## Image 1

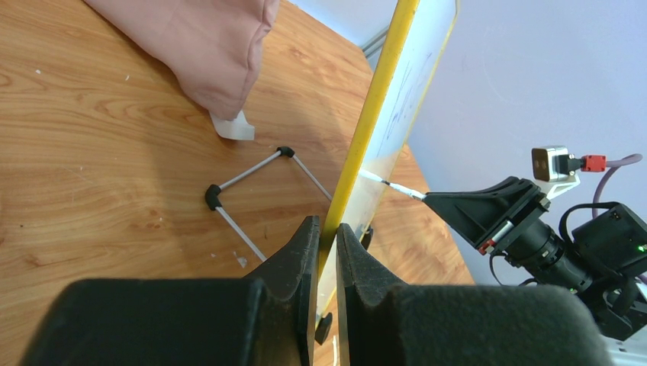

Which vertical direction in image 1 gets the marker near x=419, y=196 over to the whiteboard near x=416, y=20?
up
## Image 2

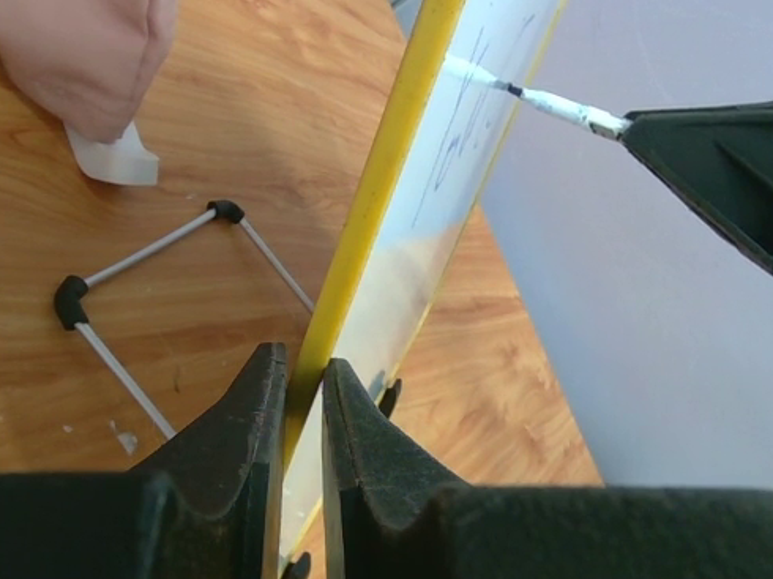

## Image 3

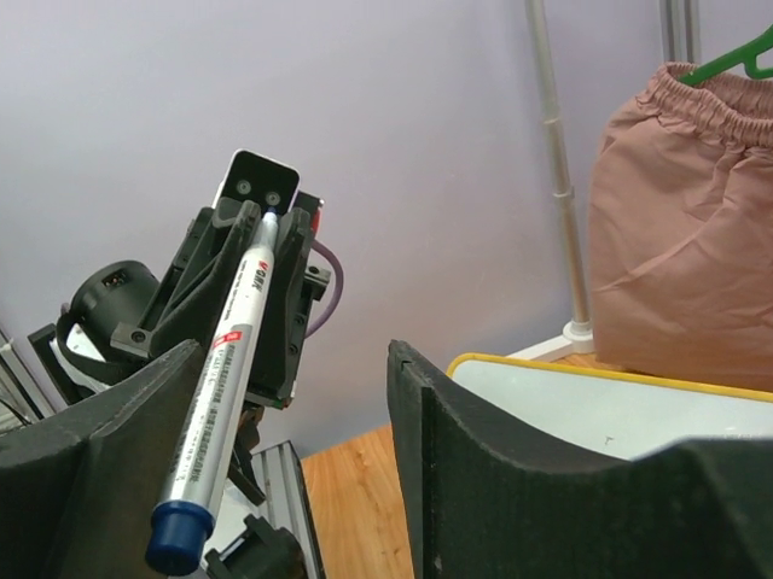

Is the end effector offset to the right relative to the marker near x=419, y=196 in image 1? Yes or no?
No.
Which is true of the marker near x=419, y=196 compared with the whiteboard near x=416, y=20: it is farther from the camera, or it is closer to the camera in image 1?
farther
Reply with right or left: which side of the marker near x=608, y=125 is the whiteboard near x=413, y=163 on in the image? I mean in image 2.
left
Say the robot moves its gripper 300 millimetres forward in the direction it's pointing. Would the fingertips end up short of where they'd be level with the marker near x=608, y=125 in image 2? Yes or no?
No.
